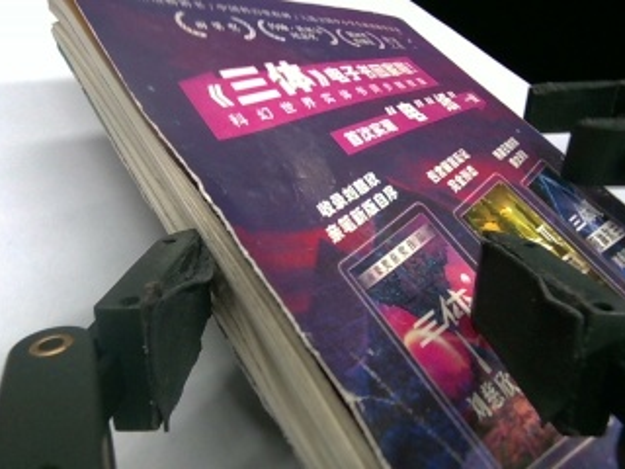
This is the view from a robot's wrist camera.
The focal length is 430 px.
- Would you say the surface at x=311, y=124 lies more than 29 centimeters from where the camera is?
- no
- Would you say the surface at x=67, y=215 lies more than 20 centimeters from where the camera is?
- no
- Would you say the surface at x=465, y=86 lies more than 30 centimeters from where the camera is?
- no
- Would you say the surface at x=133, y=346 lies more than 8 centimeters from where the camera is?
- no
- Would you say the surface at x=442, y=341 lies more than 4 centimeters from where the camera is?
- yes
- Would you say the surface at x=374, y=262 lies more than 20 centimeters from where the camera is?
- no
